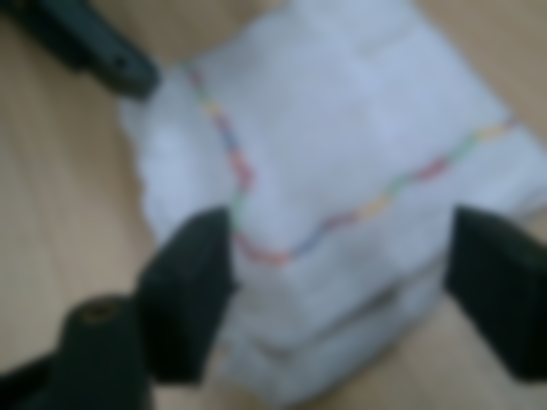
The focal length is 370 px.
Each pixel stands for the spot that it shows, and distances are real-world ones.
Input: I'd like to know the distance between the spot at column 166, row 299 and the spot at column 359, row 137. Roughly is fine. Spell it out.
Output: Eleven centimetres
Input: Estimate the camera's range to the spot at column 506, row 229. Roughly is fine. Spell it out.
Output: Eight centimetres
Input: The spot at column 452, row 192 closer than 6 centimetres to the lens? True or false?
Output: False
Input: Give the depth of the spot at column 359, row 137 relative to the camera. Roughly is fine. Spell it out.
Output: Fifteen centimetres
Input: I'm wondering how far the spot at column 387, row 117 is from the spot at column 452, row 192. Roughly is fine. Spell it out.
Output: Four centimetres
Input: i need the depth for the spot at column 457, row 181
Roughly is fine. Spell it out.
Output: Fourteen centimetres
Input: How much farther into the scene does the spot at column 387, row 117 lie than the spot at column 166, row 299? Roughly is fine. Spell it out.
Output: Nine centimetres
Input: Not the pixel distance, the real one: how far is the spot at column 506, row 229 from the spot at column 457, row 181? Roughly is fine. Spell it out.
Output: Seven centimetres
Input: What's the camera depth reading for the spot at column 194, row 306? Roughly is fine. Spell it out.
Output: Seven centimetres
